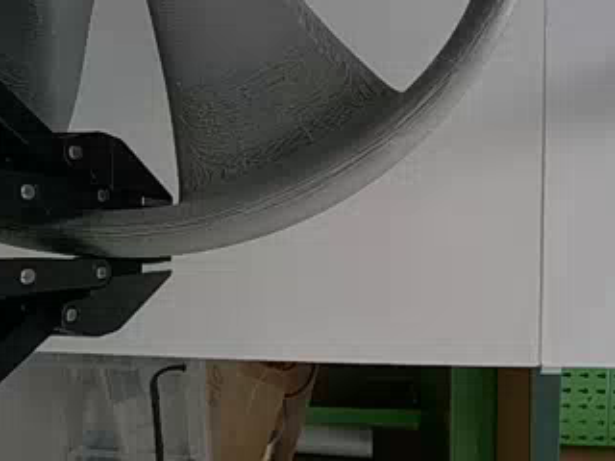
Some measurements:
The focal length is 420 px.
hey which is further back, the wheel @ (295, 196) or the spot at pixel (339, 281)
The spot at pixel (339, 281).
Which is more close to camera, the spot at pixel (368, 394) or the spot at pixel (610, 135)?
The spot at pixel (610, 135).
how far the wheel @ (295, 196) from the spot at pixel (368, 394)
120.4 cm.
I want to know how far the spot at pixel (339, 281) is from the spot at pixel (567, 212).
23.1 cm.
